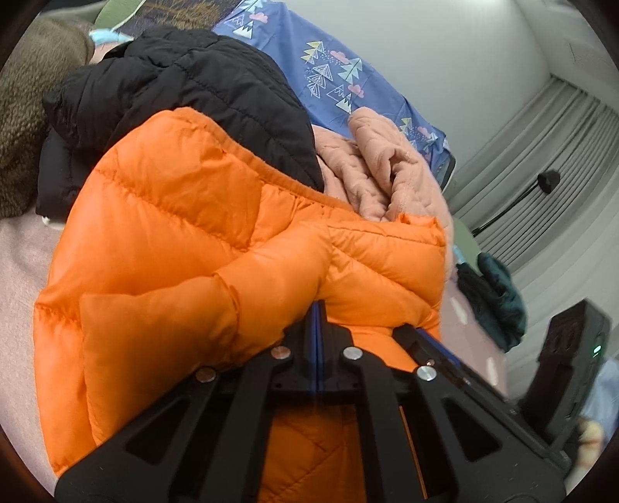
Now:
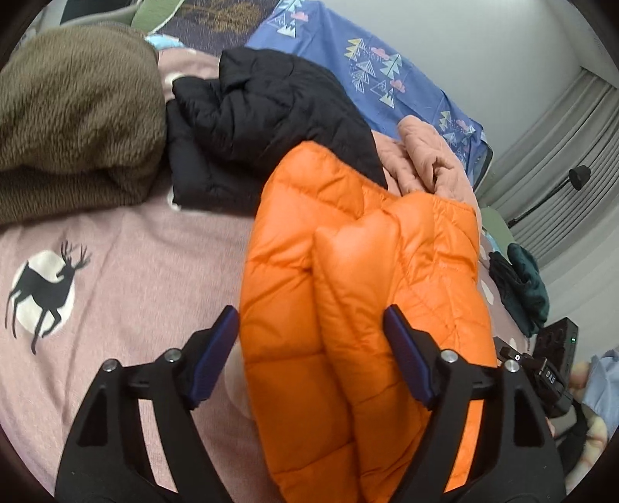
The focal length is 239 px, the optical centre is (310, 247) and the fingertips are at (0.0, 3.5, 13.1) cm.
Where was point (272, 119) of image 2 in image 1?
[133, 81]
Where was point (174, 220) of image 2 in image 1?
[40, 236]
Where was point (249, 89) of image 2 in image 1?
[126, 53]
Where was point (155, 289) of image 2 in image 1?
[6, 328]
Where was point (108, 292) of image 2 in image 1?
out of view
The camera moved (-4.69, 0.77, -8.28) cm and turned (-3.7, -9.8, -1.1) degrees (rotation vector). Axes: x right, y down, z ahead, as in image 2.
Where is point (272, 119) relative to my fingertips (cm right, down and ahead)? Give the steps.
Same point in image 1: (133, 81)
Lens distortion: too large to triangulate
Depth by eye ≈ 16.4 cm
Right of the camera ≈ -2.9 cm
Down from the camera ≈ -9.9 cm
From the fingertips = (right, down, depth) − fingertips = (-2.9, -9.9, 16.4) − (0.0, 3.5, 13.1) = (-2.9, -13.4, 3.3) cm
Would closing now pinch that exact spot? no
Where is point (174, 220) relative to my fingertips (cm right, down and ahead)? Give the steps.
Same point in image 1: (40, 236)
Lens distortion: too large to triangulate
Depth by eye ≈ 18.8 cm
Right of the camera ≈ -12.2 cm
Down from the camera ≈ -2.4 cm
From the fingertips = (right, down, depth) − fingertips = (-12.2, -2.4, 18.8) − (0.0, 3.5, 13.1) = (-12.2, -5.9, 5.7) cm
Would closing now pinch that exact spot? no
